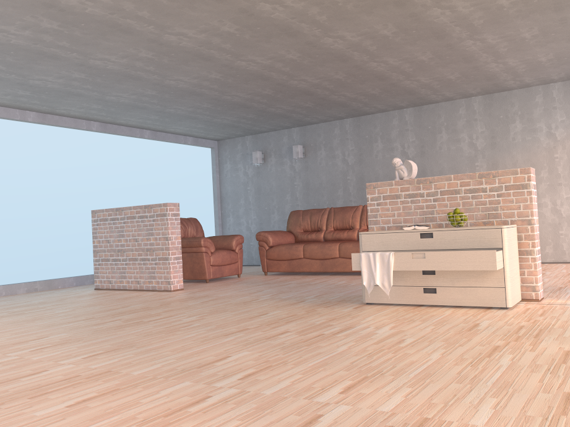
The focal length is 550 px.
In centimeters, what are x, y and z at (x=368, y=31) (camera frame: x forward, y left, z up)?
(511, -78, 170)

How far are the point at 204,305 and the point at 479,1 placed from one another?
3.57 meters

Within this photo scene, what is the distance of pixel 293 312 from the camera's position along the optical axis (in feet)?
14.5

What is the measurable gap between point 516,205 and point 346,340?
204cm

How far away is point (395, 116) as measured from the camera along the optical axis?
8784mm

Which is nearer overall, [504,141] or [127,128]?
[504,141]

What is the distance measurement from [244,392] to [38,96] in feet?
18.7

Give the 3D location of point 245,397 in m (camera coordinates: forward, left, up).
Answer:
(2.24, 0.16, -0.75)

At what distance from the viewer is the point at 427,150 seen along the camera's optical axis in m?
8.50

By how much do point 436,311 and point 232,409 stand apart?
95.3 inches

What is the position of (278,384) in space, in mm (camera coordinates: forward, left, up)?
(2392, 30, -747)

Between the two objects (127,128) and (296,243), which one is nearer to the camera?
(296,243)

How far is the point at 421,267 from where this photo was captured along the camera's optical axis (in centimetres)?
413

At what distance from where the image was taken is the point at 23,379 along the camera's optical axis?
8.86ft

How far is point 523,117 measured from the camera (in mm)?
7753

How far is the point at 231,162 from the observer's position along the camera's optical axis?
34.9ft

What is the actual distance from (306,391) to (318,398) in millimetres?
108

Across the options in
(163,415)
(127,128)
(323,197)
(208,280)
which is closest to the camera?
(163,415)

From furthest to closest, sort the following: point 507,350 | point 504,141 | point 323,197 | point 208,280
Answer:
point 323,197 > point 504,141 > point 208,280 > point 507,350

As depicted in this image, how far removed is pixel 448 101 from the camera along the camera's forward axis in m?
8.33

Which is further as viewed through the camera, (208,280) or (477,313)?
(208,280)

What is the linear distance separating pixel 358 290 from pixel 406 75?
2796 mm

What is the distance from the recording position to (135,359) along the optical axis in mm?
3009
